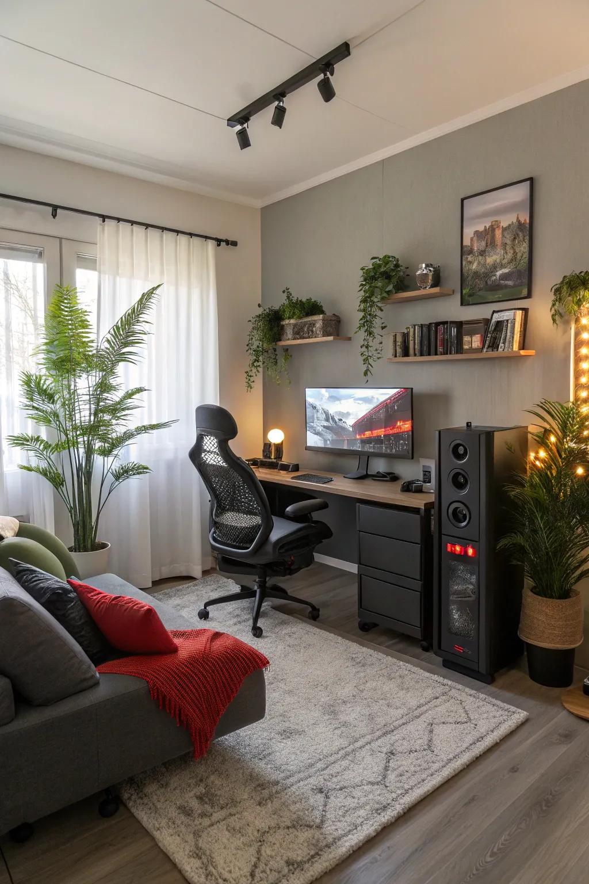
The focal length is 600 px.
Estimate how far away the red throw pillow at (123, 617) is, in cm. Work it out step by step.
Endpoints: (68, 581), (177, 650)
Actual size ≈ 42.1 cm
Size in the image = √((177 - 68)² + (650 - 581)²) = 129 px
Depth = focal length × actual size / size in the image = 600 × 42.1 / 129 = 195.8 cm
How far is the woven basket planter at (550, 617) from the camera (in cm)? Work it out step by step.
Endpoints: (520, 618), (583, 618)
Actual size ≈ 27.4 cm
Size in the image = 583 - 520 = 63 px
Depth = focal length × actual size / size in the image = 600 × 27.4 / 63 = 261.0 cm
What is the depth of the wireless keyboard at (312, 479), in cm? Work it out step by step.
Endpoints: (293, 476), (332, 482)
Actual size ≈ 24.9 cm
Size in the image = √((332 - 293)² + (482 - 476)²) = 39 px
Depth = focal length × actual size / size in the image = 600 × 24.9 / 39 = 383.1 cm
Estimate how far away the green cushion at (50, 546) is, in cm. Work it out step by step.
Endpoints: (19, 523), (79, 572)
Actual size ≈ 37.2 cm
Size in the image = √((79 - 19)² + (572 - 523)²) = 77 px
Depth = focal length × actual size / size in the image = 600 × 37.2 / 77 = 289.9 cm
